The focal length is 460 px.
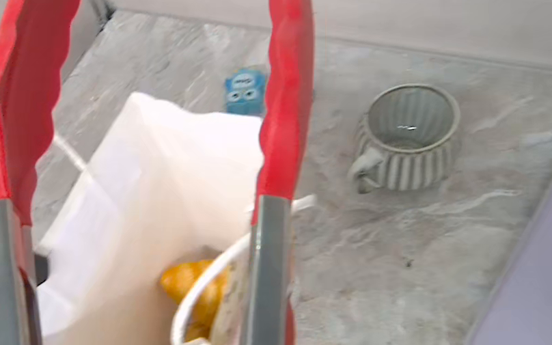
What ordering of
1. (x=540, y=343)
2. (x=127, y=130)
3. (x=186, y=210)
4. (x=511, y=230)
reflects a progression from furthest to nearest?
(x=511, y=230) → (x=540, y=343) → (x=186, y=210) → (x=127, y=130)

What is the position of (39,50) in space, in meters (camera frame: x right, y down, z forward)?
(-0.064, -0.031, 0.115)

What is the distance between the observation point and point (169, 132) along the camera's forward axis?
34.1cm

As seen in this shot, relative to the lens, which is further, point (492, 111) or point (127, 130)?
point (492, 111)

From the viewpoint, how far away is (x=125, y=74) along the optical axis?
2.437 feet

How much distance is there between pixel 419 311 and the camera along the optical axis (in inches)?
20.03

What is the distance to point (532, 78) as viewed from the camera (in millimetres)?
650

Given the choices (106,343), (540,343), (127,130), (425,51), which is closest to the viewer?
(127,130)

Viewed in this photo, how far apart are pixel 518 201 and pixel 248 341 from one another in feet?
1.759

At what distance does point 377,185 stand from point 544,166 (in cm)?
16.3

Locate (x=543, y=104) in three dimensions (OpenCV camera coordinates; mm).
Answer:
(277, -66, 628)

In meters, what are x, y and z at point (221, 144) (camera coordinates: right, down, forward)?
(-0.042, -0.017, 0.328)

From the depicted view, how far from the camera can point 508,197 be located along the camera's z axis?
22.42 inches

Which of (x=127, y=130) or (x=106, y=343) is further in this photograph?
(x=106, y=343)

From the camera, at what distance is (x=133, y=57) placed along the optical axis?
762mm

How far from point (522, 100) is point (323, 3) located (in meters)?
0.266

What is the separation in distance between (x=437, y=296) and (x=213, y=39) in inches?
18.58

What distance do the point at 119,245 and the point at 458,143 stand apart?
37.0 cm

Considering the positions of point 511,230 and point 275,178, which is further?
point 511,230

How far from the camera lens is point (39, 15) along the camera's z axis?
0.117 metres

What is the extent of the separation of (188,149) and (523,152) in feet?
1.321

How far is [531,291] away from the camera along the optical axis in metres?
0.512

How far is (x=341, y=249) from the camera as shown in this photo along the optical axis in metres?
0.548
